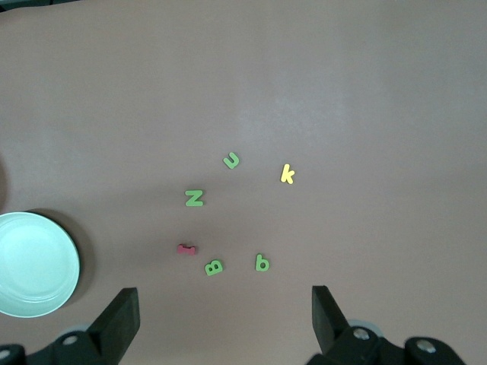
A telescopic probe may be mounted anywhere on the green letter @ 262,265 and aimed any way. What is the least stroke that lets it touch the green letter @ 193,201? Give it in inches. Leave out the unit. 5
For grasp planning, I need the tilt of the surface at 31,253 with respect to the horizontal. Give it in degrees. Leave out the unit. 1
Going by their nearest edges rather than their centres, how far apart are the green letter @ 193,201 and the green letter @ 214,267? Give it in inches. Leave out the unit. 4
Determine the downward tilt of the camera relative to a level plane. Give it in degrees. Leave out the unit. 84
